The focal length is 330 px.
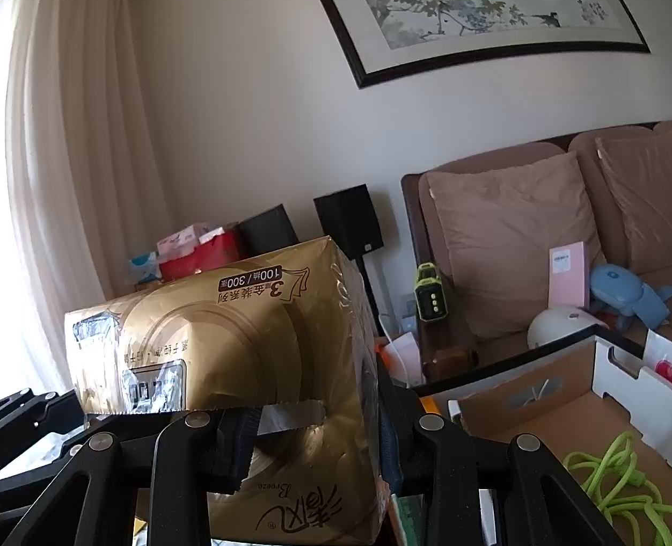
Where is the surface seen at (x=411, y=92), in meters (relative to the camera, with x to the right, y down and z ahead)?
(0.294, -0.674, 1.088)

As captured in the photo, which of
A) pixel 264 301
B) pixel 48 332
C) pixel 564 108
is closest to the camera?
pixel 264 301

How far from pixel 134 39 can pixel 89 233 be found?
114.3cm

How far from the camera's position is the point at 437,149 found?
1.12 meters

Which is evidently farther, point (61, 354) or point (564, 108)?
point (564, 108)

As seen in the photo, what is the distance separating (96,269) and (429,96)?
1.25 metres

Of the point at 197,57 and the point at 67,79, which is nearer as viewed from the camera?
the point at 67,79

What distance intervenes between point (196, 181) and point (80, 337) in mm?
1309

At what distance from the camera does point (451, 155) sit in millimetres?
1120

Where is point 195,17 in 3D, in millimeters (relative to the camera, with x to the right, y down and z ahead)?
(-620, -1177, 1079)

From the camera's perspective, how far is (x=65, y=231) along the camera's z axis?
0.66 m

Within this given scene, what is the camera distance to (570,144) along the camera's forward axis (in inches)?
35.96

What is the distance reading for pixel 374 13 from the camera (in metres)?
1.02

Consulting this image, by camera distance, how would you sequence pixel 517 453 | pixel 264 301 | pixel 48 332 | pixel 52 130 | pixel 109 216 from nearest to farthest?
pixel 517 453 → pixel 264 301 → pixel 48 332 → pixel 52 130 → pixel 109 216

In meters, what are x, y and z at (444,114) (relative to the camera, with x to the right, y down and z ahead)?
(0.411, -0.588, 1.090)

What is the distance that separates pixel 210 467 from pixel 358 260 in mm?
1035

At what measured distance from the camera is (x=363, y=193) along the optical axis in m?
1.04

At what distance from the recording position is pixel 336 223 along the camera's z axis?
103.6 cm

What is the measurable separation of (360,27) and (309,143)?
542 millimetres

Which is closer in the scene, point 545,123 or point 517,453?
point 517,453

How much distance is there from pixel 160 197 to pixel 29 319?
0.74m

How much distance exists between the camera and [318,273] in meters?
0.09

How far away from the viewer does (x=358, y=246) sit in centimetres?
105.2
